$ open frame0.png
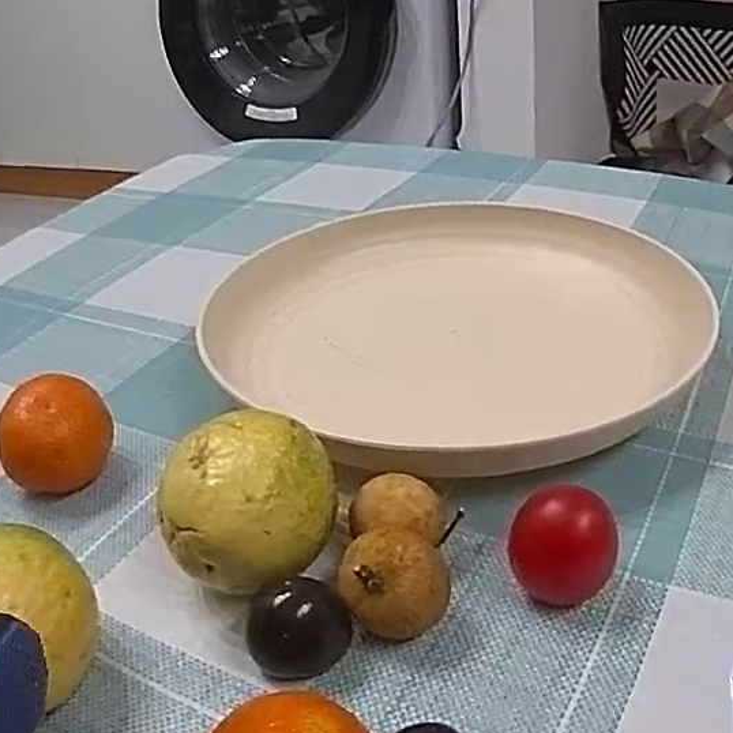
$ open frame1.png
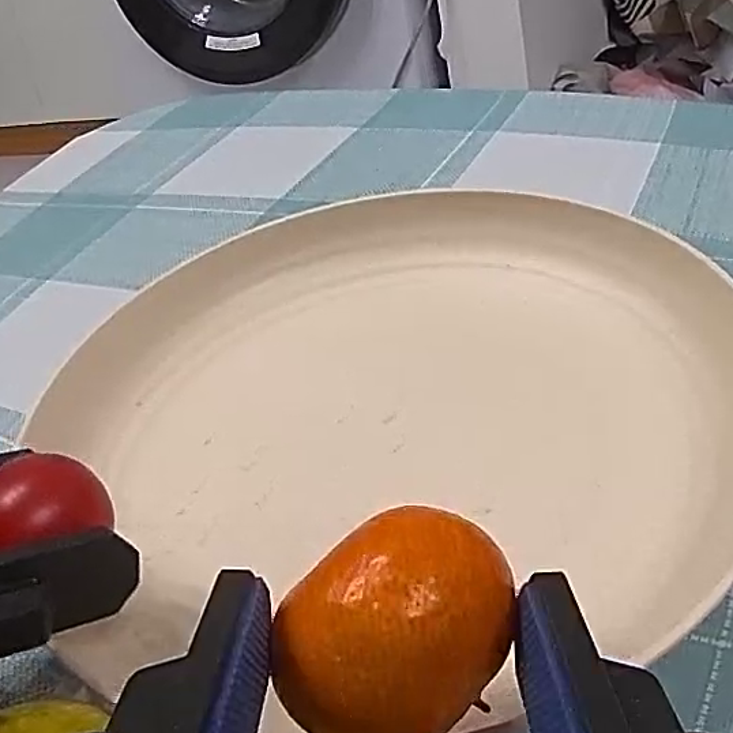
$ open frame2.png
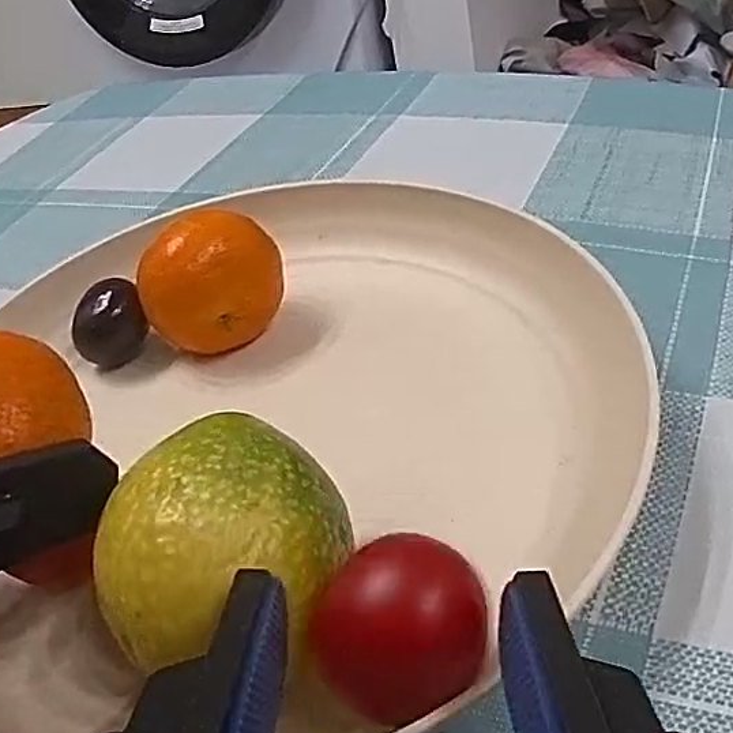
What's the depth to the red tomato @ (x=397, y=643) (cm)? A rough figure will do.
Approx. 11 centimetres.

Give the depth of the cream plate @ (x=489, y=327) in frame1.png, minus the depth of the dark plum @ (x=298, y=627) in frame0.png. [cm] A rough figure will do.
6 centimetres.

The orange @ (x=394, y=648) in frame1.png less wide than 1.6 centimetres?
No.

